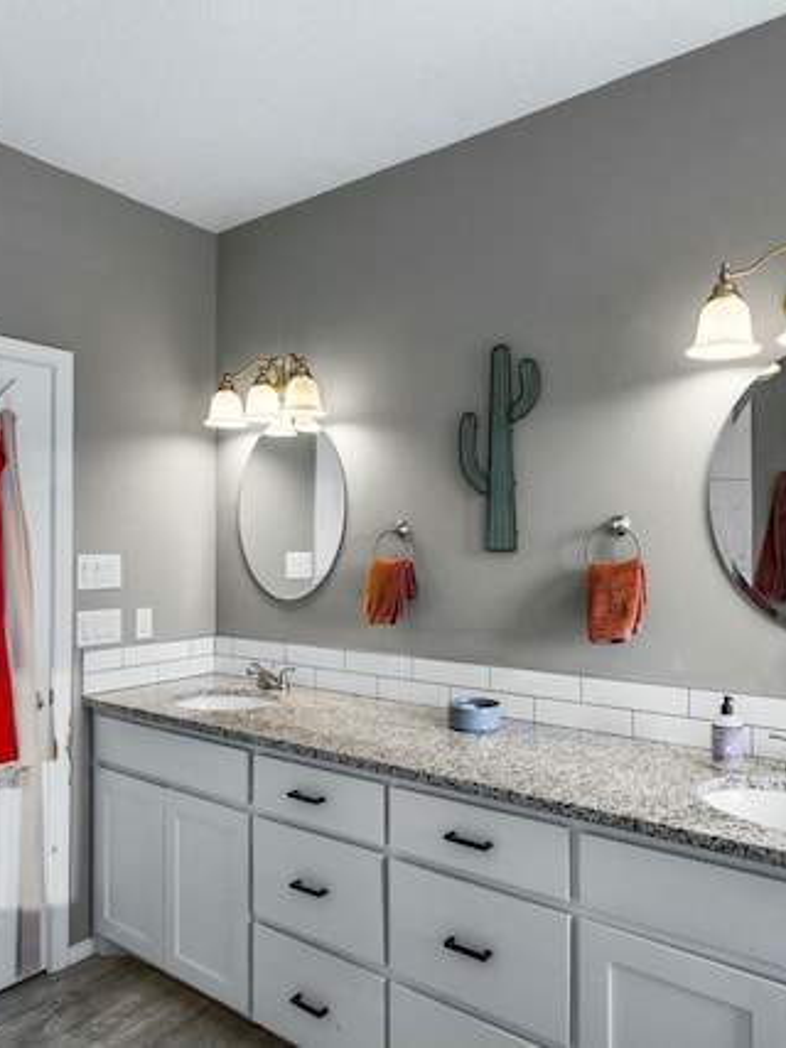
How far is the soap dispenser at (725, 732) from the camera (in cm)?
185.2
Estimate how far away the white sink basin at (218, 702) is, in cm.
278.0
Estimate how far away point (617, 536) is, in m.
2.150
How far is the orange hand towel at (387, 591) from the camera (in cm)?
255.3
